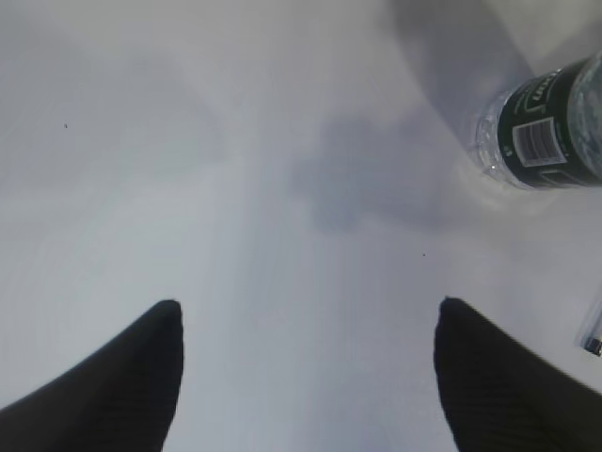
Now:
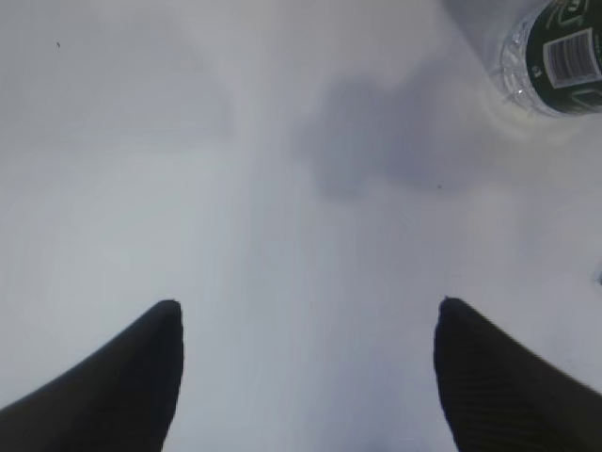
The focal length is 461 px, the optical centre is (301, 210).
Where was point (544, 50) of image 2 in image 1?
[513, 132]
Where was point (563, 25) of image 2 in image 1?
[529, 112]
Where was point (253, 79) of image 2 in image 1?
[246, 154]
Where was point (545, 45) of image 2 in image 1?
[514, 128]
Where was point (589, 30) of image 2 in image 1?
[551, 119]
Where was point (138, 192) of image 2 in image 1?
[133, 260]
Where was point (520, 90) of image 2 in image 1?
[494, 166]
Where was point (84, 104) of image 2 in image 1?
[85, 177]
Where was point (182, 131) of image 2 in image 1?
[177, 202]
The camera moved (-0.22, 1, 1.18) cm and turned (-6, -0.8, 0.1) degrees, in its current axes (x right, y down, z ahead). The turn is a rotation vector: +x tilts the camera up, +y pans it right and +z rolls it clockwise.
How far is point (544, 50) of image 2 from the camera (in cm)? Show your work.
Match in image 1: (513, 132)
Lens distortion: small
Corrected for the turn = (513, 132) rotated by (6, 0.8, -0.1) degrees = (526, 80)
Shift in y = 80 - 50 = 30 px
Pixels from centre = 80 - 210 = -130 px
Depth = (focal length * move down - pixels from centre * move ahead) / shift = (461 * 1 - (-130) * 1.18) / 30 = (461 - (-153.4)) / 30 = 614.4 / 30 = 20.5 cm
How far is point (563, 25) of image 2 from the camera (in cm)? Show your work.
Match in image 1: (529, 112)
Lens distortion: small
Corrected for the turn = (529, 112) rotated by (6, 0.8, -0.1) degrees = (544, 59)
Shift in y = 59 - 25 = 34 px
Pixels from centre = 59 - 210 = -151 px
Depth = (focal length * move down - pixels from centre * move ahead) / shift = (461 * 1 - (-151) * 1.18) / 34 = (461 - (-178.18)) / 34 = 639.18 / 34 = 18.8 cm
